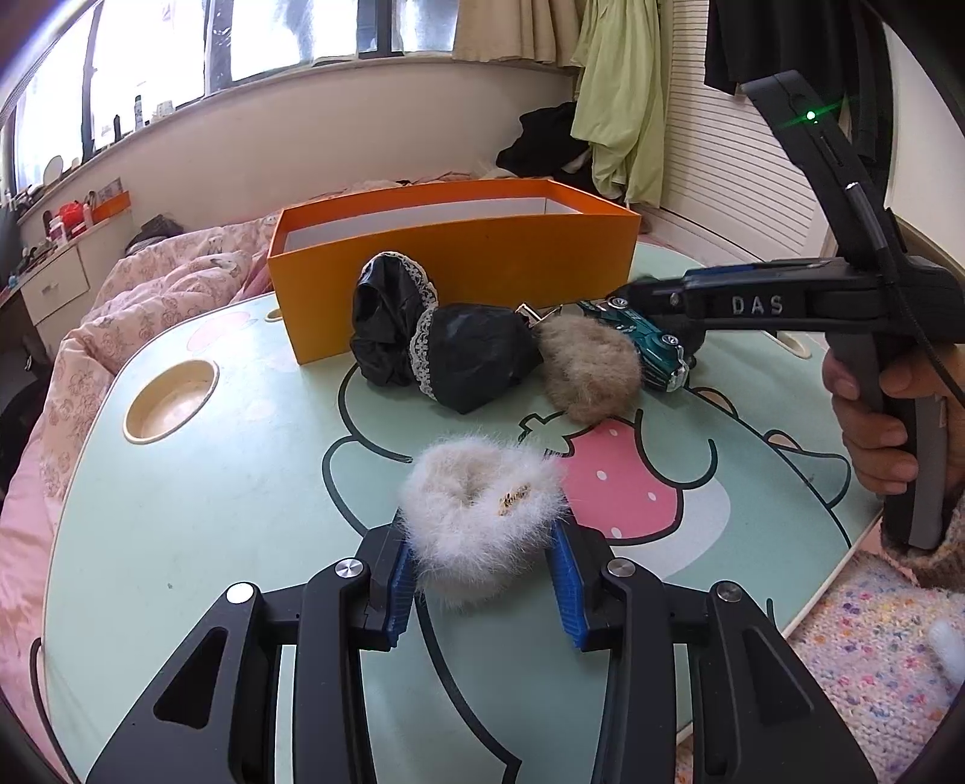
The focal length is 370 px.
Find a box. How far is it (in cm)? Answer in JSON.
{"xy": [459, 266], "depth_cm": 19.4}
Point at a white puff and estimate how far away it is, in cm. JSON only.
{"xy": [480, 510], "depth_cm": 9.9}
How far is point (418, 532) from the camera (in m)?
0.094
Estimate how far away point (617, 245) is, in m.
0.225
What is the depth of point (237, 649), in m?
0.046
